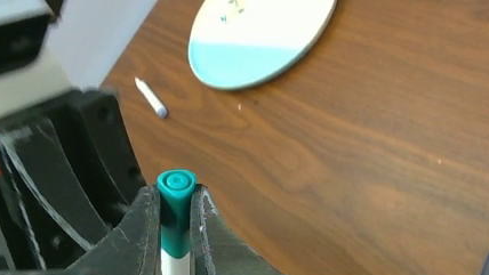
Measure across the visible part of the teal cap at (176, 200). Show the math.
True span ≈ 2.7 cm
Edge pixels: (176, 170), (176, 258)
Span in the image = 258 - 170 = 88 px
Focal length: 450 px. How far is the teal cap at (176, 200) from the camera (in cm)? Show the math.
Distance from the camera = focal length * true span / span in the image = 450 * 2.7 / 88 = 13.8 cm
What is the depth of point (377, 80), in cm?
40.5
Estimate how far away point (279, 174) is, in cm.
43.6
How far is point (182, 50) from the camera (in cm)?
63.2
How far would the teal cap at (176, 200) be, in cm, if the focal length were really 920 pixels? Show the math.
Distance from the camera = focal length * true span / span in the image = 920 * 2.7 / 88 = 28.2 cm
